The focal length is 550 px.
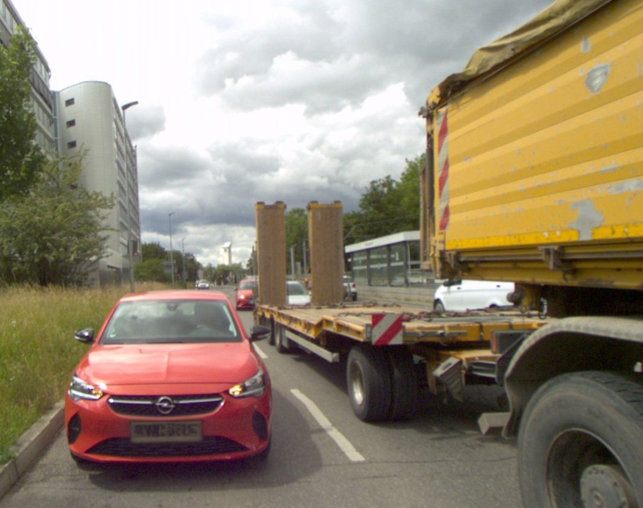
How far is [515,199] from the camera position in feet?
9.54

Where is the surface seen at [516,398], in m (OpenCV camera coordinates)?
(0.94, 0.74, 3.06)

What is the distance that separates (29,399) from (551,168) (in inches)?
217

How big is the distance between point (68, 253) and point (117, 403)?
16494 millimetres

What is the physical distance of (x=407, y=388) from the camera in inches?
222

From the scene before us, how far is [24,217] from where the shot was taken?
17.3 meters

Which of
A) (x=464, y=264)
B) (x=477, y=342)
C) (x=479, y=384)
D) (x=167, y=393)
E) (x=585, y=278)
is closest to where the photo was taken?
(x=585, y=278)

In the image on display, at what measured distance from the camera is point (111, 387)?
3.99 m

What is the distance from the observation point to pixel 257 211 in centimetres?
1437

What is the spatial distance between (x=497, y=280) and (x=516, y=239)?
26 centimetres

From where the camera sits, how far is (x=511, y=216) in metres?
2.98

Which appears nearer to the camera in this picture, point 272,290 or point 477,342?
point 477,342

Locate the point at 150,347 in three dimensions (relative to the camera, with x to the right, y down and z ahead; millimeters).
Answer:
(-1962, 1070, 5984)

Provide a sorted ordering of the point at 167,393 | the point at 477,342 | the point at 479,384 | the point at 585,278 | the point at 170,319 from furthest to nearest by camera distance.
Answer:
1. the point at 477,342
2. the point at 170,319
3. the point at 479,384
4. the point at 167,393
5. the point at 585,278

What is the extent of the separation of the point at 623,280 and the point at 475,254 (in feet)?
3.18

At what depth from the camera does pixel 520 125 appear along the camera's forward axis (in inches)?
113

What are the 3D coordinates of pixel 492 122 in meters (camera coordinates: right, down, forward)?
(0.82, -0.66, 3.13)

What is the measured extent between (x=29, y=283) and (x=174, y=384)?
62.0 ft

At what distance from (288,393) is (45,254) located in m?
13.6

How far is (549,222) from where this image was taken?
2.68m

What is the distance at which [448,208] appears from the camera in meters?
3.61

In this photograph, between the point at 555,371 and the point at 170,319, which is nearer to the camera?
the point at 555,371

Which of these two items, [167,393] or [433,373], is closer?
[167,393]
